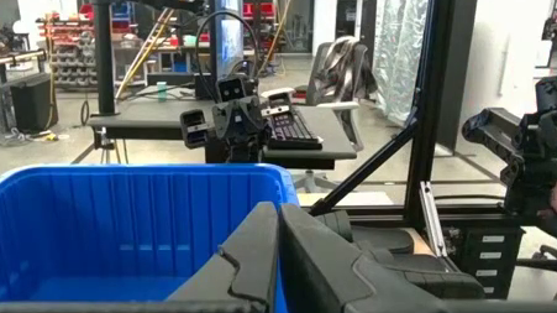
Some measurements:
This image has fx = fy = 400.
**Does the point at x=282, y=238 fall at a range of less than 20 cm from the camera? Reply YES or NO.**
YES

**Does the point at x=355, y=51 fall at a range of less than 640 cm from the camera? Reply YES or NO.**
YES

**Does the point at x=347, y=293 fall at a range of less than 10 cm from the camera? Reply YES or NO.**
YES

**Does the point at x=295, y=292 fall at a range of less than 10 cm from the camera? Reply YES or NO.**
YES

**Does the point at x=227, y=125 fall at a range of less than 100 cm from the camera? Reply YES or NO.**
YES

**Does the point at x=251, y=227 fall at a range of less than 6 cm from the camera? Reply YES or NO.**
NO

